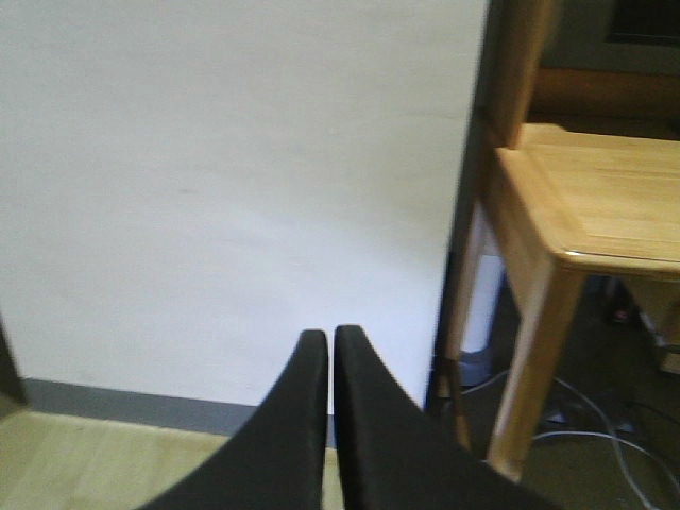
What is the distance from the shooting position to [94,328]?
1.048 m

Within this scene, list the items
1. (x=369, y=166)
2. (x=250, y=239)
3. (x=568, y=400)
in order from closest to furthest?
1. (x=369, y=166)
2. (x=250, y=239)
3. (x=568, y=400)

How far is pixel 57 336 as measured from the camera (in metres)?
1.068

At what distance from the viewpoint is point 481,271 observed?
1.184 m

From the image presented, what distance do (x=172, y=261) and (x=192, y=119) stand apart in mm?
274

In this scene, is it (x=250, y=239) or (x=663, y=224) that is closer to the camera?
(x=663, y=224)

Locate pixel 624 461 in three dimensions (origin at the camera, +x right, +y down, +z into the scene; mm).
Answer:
(659, 509, 1191)

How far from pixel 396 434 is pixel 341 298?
88.3 cm

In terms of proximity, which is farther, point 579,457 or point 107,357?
point 579,457

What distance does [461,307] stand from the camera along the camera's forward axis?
3.870 ft

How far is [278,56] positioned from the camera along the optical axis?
0.758 meters

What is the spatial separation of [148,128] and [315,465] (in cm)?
83.4

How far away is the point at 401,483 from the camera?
63mm

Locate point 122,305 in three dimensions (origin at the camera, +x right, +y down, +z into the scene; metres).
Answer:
(-0.395, 0.136, 1.012)

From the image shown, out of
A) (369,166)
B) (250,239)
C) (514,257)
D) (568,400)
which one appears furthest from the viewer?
(568,400)

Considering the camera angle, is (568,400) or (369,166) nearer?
(369,166)

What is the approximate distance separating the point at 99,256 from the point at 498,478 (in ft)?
3.270

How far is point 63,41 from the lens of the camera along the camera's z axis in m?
0.771

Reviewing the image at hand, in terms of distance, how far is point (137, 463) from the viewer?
1.109m

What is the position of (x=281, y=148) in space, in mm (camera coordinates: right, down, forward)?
(-76, -135, 827)

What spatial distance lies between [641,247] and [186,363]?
0.837m

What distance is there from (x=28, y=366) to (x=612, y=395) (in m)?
1.383

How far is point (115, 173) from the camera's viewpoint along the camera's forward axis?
2.866 ft
